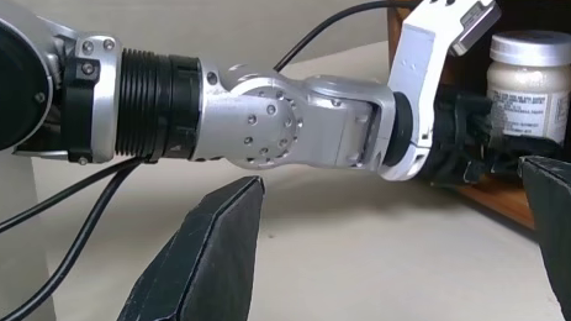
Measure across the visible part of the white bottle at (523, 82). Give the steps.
Real span ≈ 4.8 cm
Endpoints: (488, 79), (570, 88)
Span in pixels = sqrt((570 - 488)^2 + (88 - 79)^2) = 82 px
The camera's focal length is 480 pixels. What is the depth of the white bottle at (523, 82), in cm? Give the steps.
Distance = focal length * real span / span in pixels = 480 * 4.8 / 82 = 28.1 cm
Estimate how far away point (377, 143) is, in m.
0.273
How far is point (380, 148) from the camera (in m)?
0.275
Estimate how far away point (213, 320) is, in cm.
7.6
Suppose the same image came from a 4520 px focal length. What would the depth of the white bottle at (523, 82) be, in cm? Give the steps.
Distance = focal length * real span / span in pixels = 4520 * 4.8 / 82 = 264.6 cm
